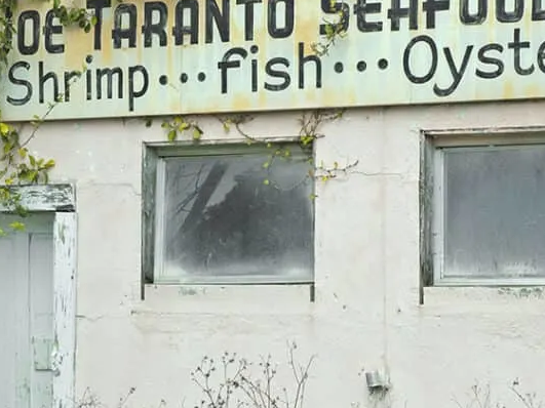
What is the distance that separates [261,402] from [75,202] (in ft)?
4.96

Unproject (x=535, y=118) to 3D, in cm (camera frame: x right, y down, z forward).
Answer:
(124, -41, 606)

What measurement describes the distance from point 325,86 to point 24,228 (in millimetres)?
1996

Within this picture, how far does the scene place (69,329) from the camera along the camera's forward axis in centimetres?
707

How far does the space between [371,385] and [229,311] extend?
87cm

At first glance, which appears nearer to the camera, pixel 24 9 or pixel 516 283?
pixel 516 283

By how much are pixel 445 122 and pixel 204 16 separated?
1.43m

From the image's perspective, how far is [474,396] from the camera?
6122mm

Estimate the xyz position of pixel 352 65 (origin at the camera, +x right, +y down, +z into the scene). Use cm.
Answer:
(40, -69, 641)

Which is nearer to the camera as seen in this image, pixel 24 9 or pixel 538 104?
pixel 538 104

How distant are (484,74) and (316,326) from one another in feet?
4.96

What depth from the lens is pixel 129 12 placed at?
6.95 metres

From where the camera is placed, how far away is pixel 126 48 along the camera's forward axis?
695cm

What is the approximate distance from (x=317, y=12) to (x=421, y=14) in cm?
55

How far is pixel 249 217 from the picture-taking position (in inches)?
269

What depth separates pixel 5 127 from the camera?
7.17 m

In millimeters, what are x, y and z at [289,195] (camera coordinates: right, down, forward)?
(91, -45, 6727)

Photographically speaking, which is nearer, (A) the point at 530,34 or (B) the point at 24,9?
(A) the point at 530,34

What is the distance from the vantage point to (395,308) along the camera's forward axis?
20.7ft

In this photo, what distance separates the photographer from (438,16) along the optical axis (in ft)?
20.4

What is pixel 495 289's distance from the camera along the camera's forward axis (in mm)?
6115
